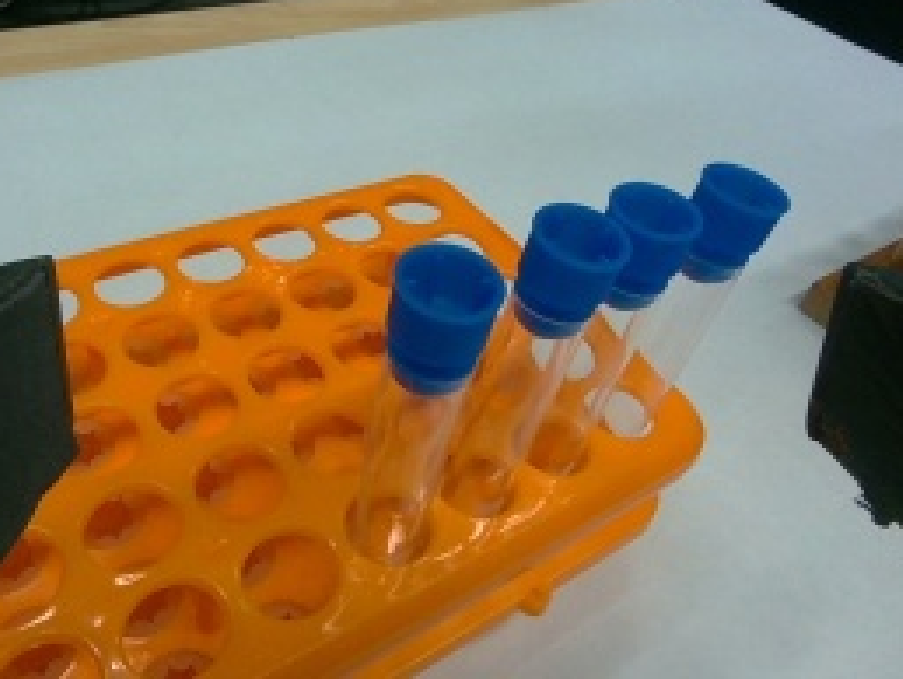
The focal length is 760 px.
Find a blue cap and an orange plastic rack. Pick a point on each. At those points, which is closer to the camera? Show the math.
Blue cap: pixel (446, 281), depth ≈ 11.1 cm
Orange plastic rack: pixel (183, 572), depth ≈ 14.1 cm
Depths: 11.1 < 14.1
Closer: blue cap
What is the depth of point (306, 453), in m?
0.171
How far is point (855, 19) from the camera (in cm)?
97.1
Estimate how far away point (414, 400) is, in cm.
11.6
